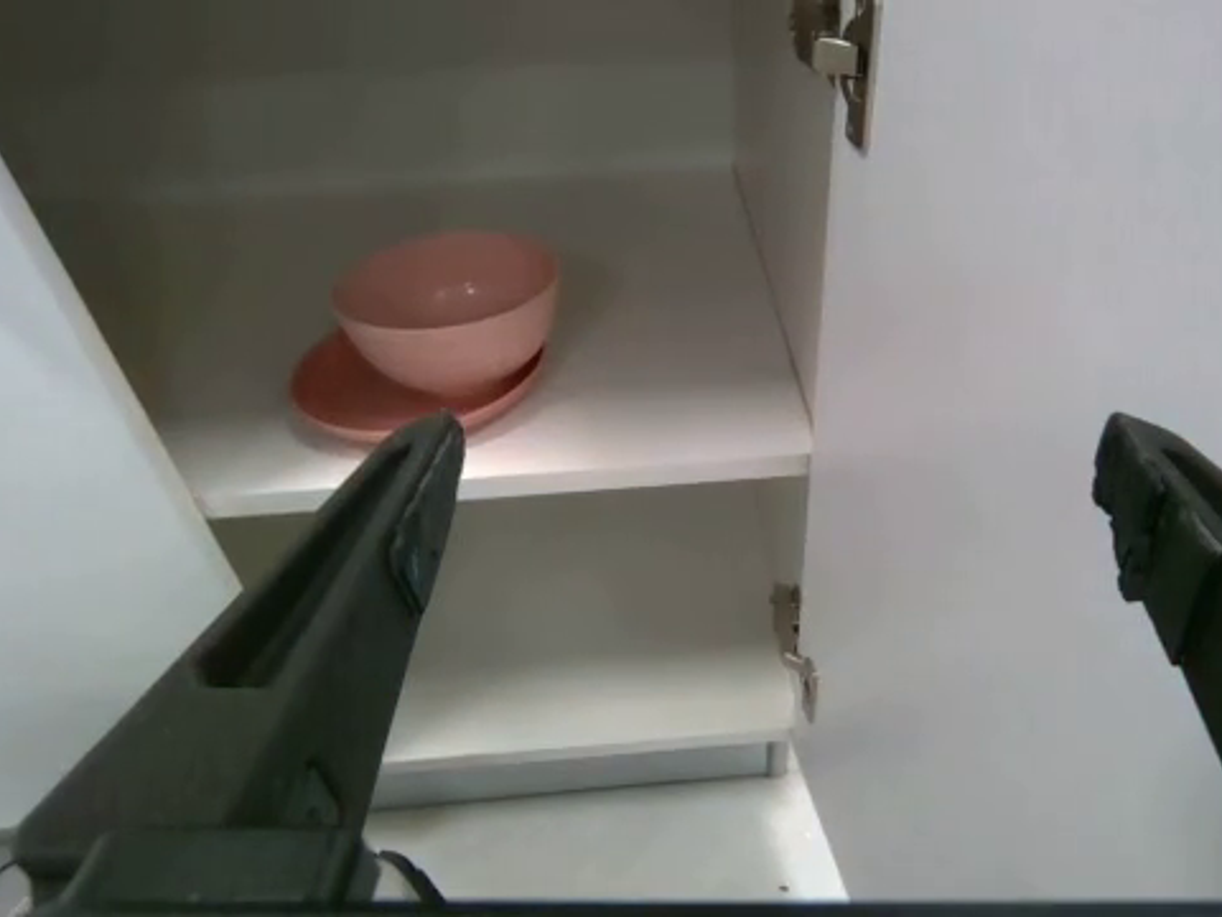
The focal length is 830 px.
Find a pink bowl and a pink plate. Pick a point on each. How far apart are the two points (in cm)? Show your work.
Pink bowl: at (444, 304), depth: about 57.9 cm
Pink plate: at (350, 398), depth: about 51.0 cm
Gap across the image: about 7.9 cm
Depth gap = 57.9 - 51.0 = 6.9 cm
Straight-line distance = sqrt(gap across the image^2 + depth gap^2) = sqrt(7.9^2 + 6.9^2) = 10.5 cm
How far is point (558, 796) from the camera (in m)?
0.738
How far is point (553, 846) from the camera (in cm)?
70.4
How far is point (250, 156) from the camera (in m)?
0.777
